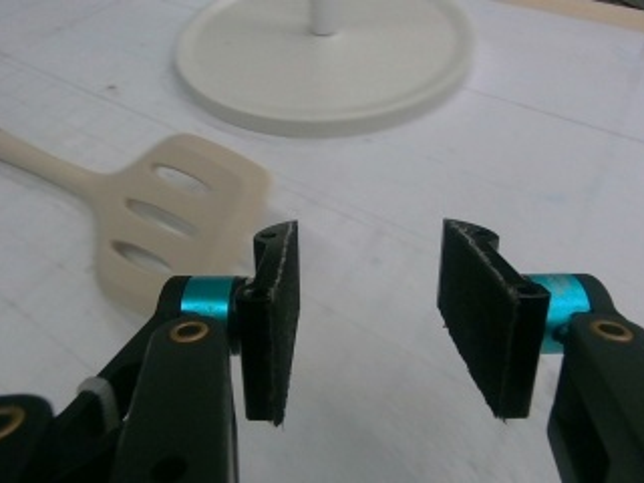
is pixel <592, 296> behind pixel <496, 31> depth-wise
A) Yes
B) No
B)
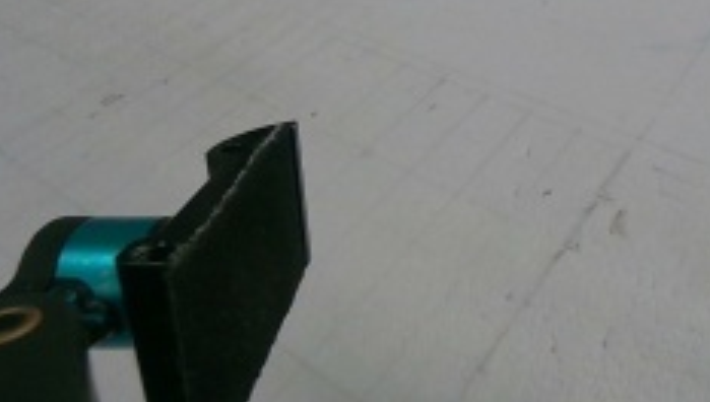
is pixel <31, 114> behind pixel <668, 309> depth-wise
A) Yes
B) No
A)
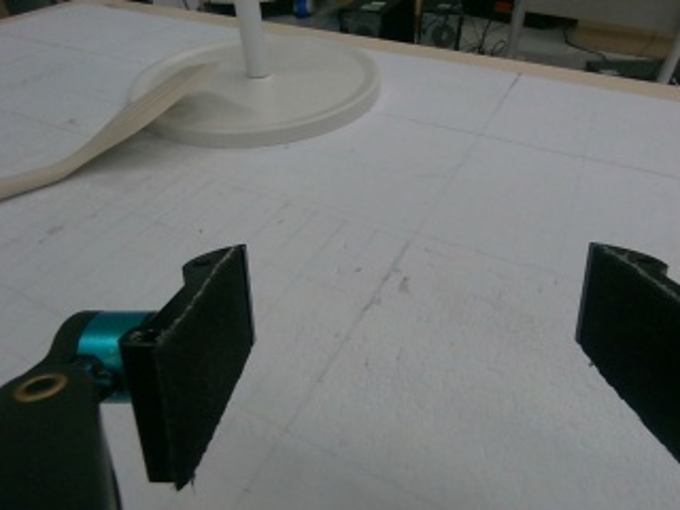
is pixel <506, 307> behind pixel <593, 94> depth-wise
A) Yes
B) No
B)
